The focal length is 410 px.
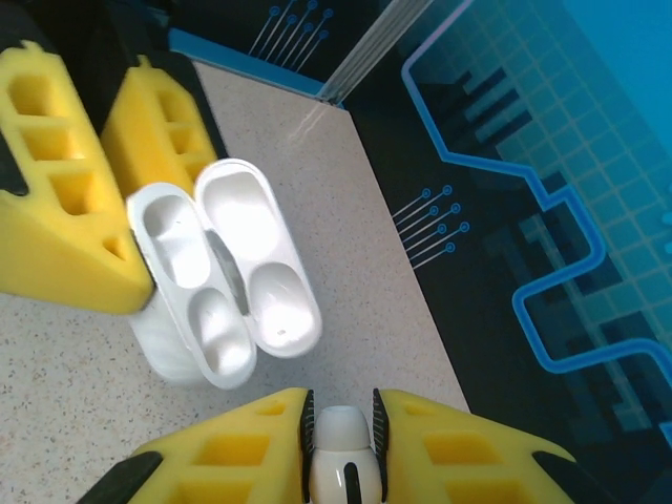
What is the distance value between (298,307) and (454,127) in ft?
2.177

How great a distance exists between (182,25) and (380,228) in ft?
1.558

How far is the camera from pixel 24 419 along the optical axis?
32.6cm

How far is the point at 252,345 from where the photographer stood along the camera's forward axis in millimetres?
121

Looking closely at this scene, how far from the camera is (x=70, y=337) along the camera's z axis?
0.371 m

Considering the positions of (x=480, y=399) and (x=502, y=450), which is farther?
(x=480, y=399)

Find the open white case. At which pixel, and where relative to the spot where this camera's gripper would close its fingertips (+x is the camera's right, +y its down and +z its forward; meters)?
(226,284), offset (-0.033, -0.027, 0.025)

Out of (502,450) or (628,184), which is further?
(628,184)

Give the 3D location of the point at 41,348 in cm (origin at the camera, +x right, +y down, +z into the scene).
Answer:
(-25.8, 8.0, 35.4)

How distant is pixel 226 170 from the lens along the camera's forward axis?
0.373 ft

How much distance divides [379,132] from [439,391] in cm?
50.0

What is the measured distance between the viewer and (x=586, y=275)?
0.558m

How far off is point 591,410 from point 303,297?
1.941 ft

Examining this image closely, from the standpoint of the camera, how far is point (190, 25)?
671 mm

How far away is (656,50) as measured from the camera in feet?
1.651

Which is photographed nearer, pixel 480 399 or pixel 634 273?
pixel 634 273

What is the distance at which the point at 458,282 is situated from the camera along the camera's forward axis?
27.44 inches

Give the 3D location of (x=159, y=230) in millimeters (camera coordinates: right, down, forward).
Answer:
(-48, -7, 111)
